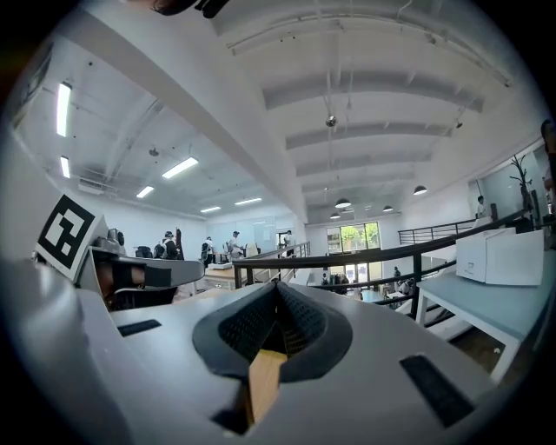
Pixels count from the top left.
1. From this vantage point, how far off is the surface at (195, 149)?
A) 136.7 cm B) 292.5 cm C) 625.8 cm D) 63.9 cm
B) 292.5 cm
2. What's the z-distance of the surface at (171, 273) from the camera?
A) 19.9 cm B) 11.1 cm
B) 11.1 cm
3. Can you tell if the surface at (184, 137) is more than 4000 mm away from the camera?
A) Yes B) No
B) No
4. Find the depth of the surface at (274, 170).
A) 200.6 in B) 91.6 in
B) 91.6 in
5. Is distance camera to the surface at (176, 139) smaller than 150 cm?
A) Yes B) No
B) No
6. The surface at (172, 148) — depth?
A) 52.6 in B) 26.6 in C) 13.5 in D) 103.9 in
D) 103.9 in
